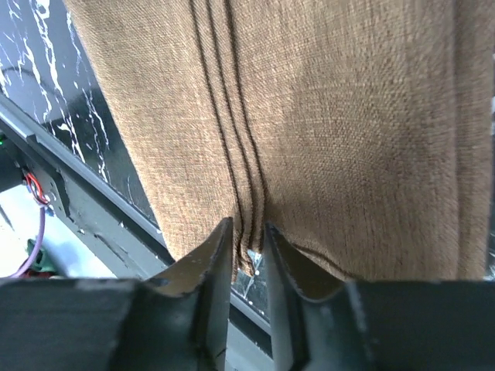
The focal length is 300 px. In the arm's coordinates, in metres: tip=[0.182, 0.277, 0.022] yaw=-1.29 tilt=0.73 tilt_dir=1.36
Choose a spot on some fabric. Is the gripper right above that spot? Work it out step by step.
Fabric: at (329, 120)
Spot straight below the gripper: (247, 228)
Error right in the image ≈ 0.033 m
Error up in the image ≈ 0.060 m
Image right, in the arm's axes = (cos(yaw), sin(yaw)) = (cos(-1.29), sin(-1.29)) = (0.277, -0.961)
Image up, in the arm's axes = (-sin(yaw), cos(yaw)) = (0.961, 0.277)
Move = error right × image right + error up × image up = 0.033 × (0.277, -0.961) + 0.060 × (0.961, 0.277) = (0.067, -0.015) m
Target = tip + move = (0.182, 0.277) + (0.067, -0.015) = (0.249, 0.262) m
Length of the move = √(0.067² + (-0.015)²) = 0.069 m
Lined up (within 0.02 m)? 0.069 ≥ 0.02, so no
